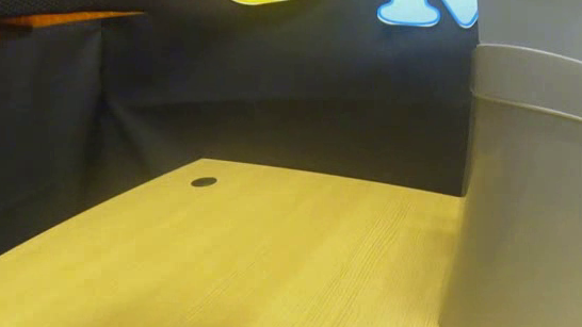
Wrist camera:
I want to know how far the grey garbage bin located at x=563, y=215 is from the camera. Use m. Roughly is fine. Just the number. 0.18
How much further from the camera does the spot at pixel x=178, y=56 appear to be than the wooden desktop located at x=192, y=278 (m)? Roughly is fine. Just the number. 0.41
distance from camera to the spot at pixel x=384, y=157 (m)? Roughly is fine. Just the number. 0.65
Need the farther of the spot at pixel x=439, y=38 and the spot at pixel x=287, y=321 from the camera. spot at pixel x=439, y=38
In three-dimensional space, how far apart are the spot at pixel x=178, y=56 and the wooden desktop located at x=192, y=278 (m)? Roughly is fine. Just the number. 0.64
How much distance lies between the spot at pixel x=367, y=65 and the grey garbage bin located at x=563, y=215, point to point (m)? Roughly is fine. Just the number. 0.50
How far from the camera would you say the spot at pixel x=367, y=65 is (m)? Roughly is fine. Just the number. 0.61
